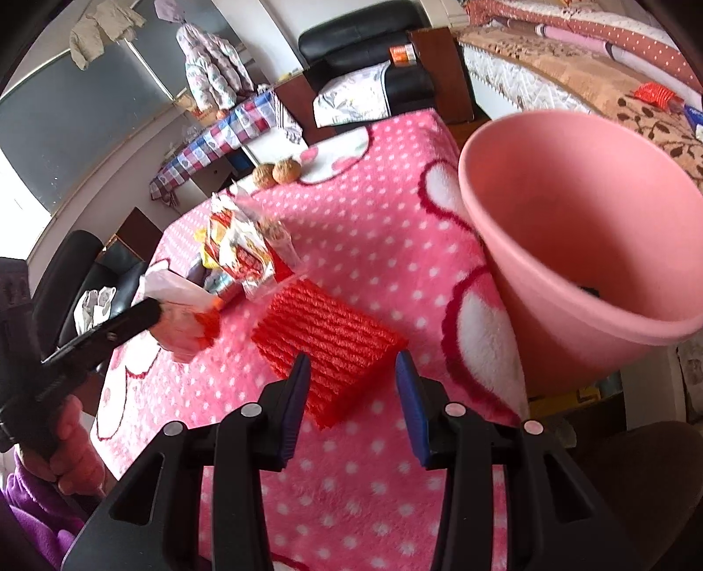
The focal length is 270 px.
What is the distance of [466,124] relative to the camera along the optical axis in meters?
1.085

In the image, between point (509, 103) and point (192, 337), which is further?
point (509, 103)

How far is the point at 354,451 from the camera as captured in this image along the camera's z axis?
121mm

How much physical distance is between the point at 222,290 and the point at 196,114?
1915 millimetres

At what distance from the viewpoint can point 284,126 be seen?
1.219 meters

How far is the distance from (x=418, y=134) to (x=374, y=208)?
11.5 centimetres

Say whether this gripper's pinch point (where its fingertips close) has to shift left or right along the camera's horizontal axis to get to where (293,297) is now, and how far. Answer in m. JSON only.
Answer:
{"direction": "left", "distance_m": 0.040}

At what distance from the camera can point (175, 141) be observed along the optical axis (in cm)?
167.7

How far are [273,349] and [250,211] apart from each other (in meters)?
0.098

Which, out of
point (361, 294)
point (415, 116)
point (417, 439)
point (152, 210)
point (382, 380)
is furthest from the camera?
point (152, 210)

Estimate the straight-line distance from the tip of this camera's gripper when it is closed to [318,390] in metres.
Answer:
0.024

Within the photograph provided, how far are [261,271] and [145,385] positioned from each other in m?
0.217

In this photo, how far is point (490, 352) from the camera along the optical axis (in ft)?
0.376

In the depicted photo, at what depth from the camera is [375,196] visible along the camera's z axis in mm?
229

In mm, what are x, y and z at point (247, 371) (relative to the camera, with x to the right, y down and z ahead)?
(-77, 60, 181)

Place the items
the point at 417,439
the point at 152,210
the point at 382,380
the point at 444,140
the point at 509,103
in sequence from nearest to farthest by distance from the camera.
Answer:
the point at 417,439, the point at 382,380, the point at 444,140, the point at 509,103, the point at 152,210

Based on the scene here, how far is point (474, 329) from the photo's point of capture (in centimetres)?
12.4

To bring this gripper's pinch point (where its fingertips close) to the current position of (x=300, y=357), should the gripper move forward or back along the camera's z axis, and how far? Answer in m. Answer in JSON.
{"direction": "back", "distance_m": 0.021}

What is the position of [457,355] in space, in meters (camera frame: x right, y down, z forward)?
(0.051, 0.032, 0.122)

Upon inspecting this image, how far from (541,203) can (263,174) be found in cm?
33.5

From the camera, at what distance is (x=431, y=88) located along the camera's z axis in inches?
37.84

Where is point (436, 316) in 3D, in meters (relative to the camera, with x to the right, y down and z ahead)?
(0.045, 0.014, 0.141)

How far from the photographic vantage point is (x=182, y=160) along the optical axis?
1.405 metres

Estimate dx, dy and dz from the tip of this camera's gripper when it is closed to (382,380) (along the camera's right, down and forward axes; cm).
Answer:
(1.5, 1.1, 0.8)

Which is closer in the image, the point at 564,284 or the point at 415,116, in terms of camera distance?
the point at 564,284

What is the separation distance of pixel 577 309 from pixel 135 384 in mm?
411

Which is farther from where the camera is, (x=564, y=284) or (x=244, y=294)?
(x=244, y=294)
